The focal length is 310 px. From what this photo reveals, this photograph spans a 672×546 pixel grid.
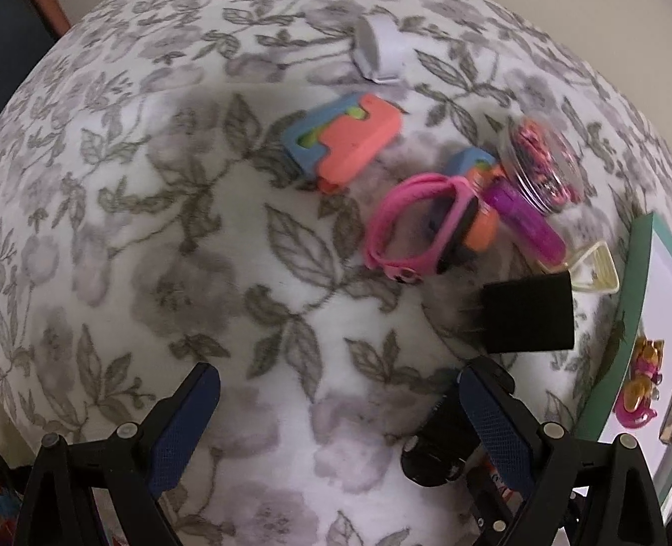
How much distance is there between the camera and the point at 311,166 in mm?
162

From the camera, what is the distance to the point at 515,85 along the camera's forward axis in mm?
203

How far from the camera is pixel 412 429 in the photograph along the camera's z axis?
152mm

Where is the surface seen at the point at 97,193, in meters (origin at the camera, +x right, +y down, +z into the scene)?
(-0.182, -0.062, 0.176)

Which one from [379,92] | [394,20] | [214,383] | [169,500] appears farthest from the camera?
[394,20]

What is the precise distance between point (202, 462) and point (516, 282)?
0.203m

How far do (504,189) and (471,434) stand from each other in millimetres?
131

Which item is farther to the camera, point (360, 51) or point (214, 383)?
point (360, 51)

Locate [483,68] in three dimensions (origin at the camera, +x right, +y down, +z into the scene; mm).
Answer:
(130, -183, 205)

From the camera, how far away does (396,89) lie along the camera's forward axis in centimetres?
19.2

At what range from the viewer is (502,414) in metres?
0.075

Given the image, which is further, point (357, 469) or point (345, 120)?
point (345, 120)

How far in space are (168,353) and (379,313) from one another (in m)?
0.125

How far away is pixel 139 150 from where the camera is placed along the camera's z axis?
0.599 feet

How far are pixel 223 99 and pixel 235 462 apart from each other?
0.240 metres

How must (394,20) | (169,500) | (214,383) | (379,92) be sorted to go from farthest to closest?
(394,20)
(379,92)
(169,500)
(214,383)

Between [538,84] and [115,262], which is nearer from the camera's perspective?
[115,262]

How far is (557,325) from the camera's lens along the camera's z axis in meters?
0.124

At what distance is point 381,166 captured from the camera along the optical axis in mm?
182

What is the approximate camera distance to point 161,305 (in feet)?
0.531

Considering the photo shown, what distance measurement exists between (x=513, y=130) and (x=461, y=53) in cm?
12.1

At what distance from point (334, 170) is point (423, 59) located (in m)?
0.151

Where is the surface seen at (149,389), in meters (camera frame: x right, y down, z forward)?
(-0.113, 0.070, 0.152)
